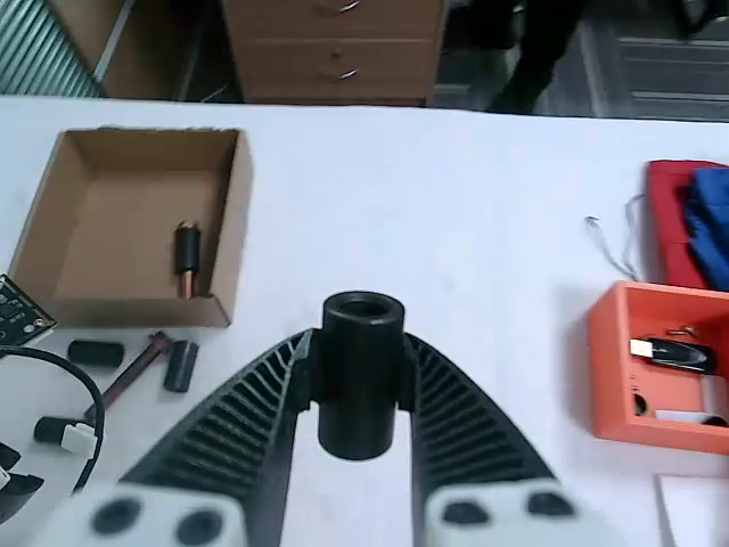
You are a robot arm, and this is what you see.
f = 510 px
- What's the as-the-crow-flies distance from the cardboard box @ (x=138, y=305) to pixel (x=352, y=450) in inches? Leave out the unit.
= 11.1
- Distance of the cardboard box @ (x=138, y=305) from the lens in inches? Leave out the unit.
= 14.4
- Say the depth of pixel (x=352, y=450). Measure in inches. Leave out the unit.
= 5.4
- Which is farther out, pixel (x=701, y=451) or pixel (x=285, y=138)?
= pixel (x=285, y=138)
